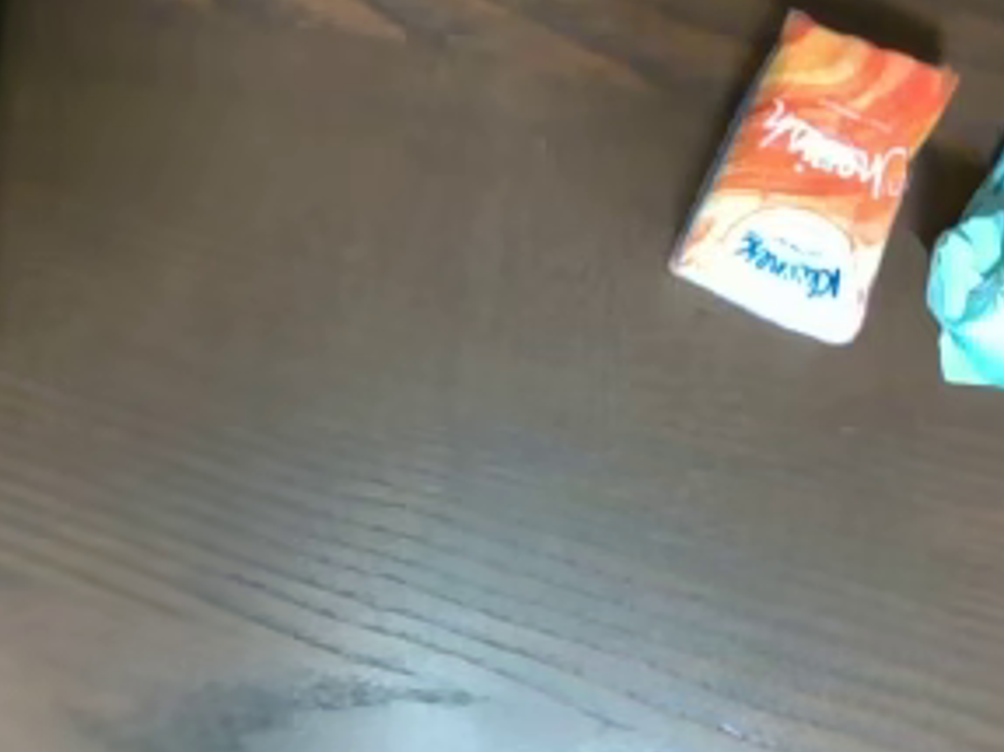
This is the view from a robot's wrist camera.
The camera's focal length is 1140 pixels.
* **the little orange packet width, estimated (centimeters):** 4.6
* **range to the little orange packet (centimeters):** 28.3
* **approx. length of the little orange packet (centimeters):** 7.2
